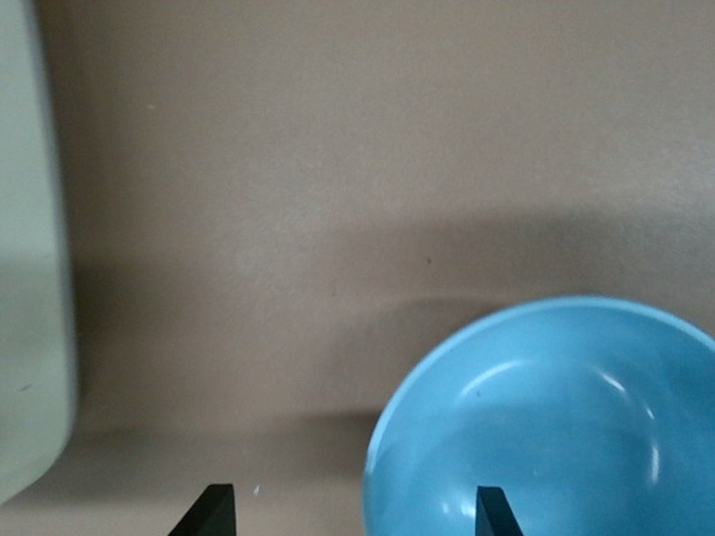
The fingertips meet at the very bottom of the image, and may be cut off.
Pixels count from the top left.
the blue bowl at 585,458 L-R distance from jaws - right by 8.9 cm
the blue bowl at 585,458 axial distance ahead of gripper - 4.4 cm
